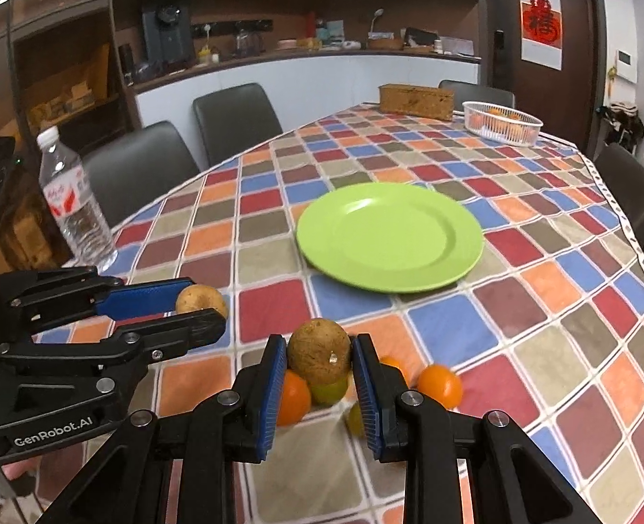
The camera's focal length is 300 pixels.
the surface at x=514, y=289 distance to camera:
26.7 centimeters
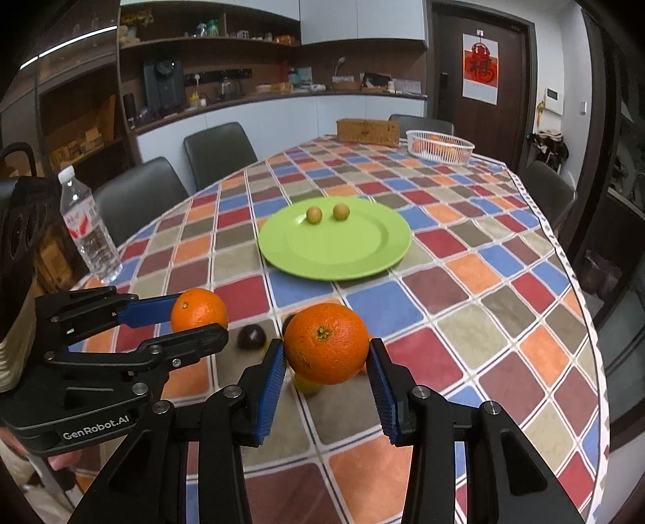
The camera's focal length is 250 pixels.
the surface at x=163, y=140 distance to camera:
80.3 centimeters
